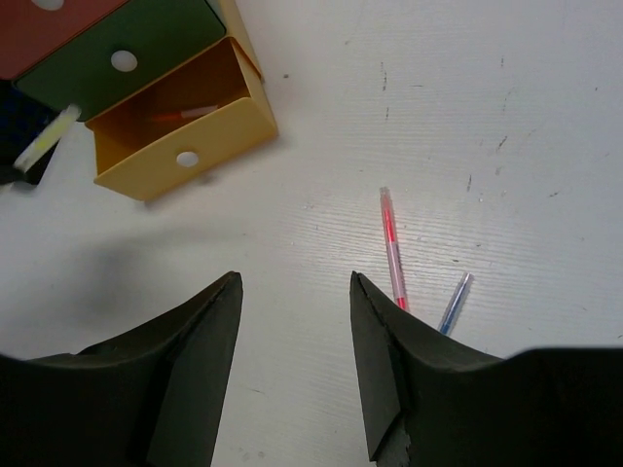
How far laterally do the gripper fingers have to travel to be aligned with the small white round knob seen at 124,60, in centimetres? Count left as positive. Answer: +16.6
Left or right: which way must the jaws travel to line up with the yellow drawer seen at 146,156? Answer: left
distance gripper fingertips→the pink pen seen at 396,274, in centimetres? Answer: 18.9
